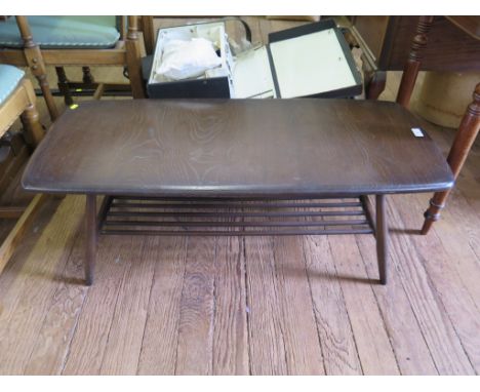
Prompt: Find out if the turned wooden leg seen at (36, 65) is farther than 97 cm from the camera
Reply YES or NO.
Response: YES

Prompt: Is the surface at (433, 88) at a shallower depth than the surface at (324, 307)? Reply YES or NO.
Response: NO

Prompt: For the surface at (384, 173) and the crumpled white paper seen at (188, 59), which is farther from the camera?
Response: The crumpled white paper seen at (188, 59)

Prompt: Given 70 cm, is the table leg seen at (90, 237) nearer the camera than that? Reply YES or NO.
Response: NO

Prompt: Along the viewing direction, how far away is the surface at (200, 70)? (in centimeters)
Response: Approx. 169 cm

